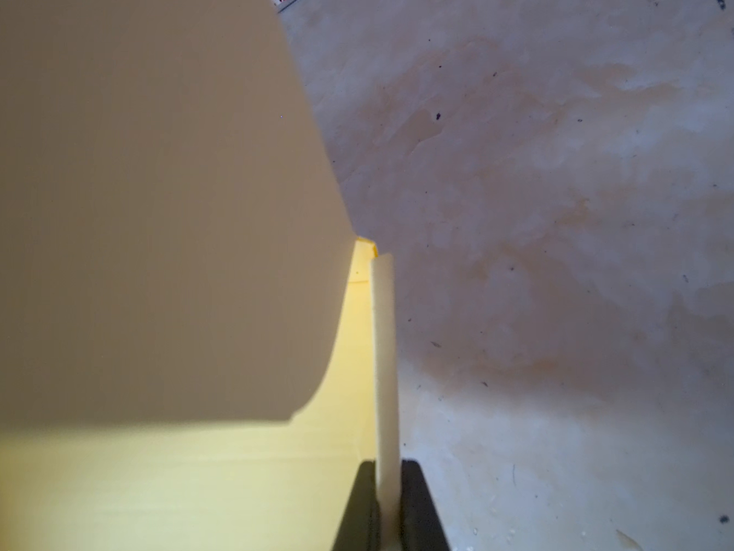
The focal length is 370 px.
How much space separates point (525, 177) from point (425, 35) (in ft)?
0.471

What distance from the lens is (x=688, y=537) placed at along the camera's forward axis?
5.22 inches

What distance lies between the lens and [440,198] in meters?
0.233

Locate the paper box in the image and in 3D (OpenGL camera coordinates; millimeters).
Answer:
(190, 495), at (-60, -71, -129)

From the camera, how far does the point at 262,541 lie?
123mm

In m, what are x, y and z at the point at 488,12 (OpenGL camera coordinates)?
(0.082, 0.166, -0.245)

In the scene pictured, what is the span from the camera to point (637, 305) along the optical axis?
15.9 cm

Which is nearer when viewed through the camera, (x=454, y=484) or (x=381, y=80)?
(x=454, y=484)

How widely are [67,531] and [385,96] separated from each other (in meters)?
0.289

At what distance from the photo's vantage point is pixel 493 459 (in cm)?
17.9

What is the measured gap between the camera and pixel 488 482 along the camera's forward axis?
178 mm

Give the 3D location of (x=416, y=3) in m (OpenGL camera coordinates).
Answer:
(0.040, 0.200, -0.289)

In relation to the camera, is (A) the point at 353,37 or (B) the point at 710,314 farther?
(A) the point at 353,37

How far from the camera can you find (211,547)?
12.7 centimetres

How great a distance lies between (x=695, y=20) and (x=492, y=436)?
213mm

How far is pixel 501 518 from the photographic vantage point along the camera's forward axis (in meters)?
0.171

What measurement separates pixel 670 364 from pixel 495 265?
8.6 cm

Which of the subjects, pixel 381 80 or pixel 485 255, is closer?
pixel 485 255
